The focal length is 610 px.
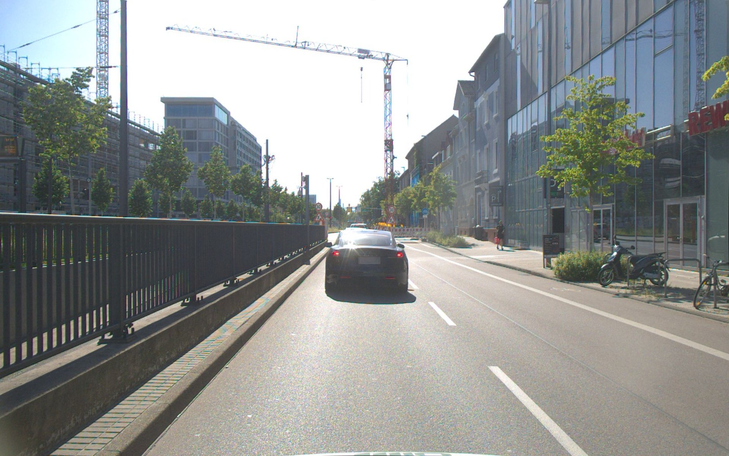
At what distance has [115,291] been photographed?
5086 mm

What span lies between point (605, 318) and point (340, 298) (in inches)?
206

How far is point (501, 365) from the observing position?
7017 mm

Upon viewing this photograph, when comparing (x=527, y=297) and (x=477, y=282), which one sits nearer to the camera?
(x=527, y=297)

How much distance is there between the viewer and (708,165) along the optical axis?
65.4 ft

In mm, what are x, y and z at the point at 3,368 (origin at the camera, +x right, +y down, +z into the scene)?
(-2069, 774, 3463)

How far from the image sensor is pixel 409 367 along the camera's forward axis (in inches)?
263

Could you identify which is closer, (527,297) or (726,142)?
(527,297)

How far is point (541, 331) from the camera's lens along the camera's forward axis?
371 inches

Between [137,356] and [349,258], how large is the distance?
28.4 ft

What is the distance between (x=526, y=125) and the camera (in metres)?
40.9

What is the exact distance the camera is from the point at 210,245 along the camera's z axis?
8474 millimetres

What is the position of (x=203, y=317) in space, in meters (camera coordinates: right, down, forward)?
(-1.98, 1.05, 7.24)

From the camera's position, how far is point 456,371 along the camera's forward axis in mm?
6574

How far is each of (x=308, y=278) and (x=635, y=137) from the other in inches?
582

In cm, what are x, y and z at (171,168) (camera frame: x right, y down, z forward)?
(-940, -251, 2894)

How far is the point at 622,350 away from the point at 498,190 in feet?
129

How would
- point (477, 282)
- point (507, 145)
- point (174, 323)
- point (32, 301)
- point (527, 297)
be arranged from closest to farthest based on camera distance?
point (32, 301) → point (174, 323) → point (527, 297) → point (477, 282) → point (507, 145)

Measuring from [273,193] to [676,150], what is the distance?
174ft

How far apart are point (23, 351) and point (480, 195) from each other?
5460 centimetres

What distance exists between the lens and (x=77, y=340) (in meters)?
4.35

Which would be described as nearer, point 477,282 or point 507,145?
point 477,282

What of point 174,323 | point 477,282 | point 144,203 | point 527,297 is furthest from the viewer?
point 144,203
